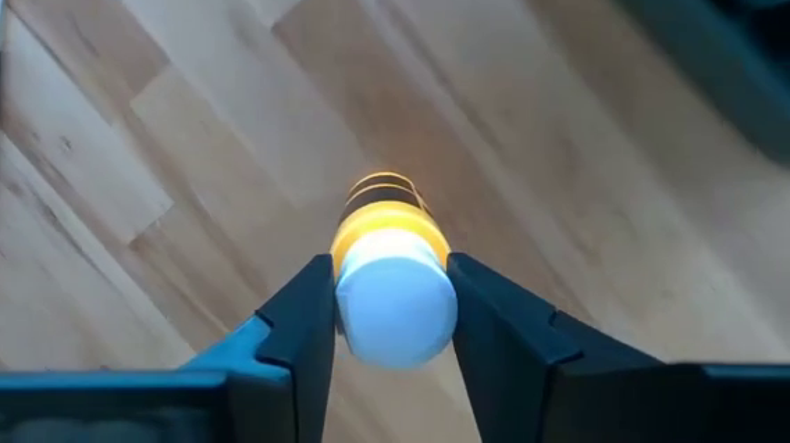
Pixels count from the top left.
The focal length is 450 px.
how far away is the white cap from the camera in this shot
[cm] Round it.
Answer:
9 centimetres
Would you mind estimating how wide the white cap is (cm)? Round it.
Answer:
2 centimetres
